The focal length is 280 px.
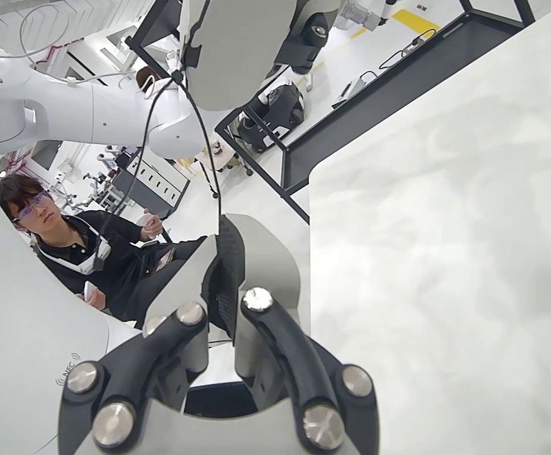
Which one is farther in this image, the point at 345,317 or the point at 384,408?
the point at 345,317

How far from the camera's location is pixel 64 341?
12.70 inches

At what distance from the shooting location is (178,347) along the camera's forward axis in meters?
0.076

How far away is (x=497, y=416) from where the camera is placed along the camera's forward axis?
0.216 meters

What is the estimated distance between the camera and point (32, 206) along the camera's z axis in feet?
2.589

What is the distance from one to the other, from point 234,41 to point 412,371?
28.9 centimetres

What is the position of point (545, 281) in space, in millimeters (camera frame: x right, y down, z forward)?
(207, 41, 242)

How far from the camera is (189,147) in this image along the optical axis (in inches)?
17.95

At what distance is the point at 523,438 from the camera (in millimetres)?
200

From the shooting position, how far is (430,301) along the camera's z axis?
0.295m

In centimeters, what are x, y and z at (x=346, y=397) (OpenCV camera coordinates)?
(1.5, 3.6, 6.7)

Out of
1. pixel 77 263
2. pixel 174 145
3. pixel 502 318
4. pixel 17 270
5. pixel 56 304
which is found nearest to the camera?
pixel 502 318

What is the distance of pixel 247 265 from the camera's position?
0.293 feet

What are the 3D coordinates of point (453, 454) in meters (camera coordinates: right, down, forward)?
(0.126, 0.160, 0.220)

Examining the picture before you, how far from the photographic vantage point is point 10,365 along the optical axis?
0.268 metres

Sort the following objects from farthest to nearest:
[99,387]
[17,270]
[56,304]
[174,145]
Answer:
[174,145] > [56,304] > [17,270] > [99,387]

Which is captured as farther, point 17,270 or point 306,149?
point 306,149

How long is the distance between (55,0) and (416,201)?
5.586 m

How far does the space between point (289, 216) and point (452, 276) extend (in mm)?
1310

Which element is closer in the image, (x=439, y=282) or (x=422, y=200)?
(x=439, y=282)

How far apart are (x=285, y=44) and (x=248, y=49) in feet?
0.100

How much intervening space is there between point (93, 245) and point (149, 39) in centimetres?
72.7

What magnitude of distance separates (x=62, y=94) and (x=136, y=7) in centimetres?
531.0
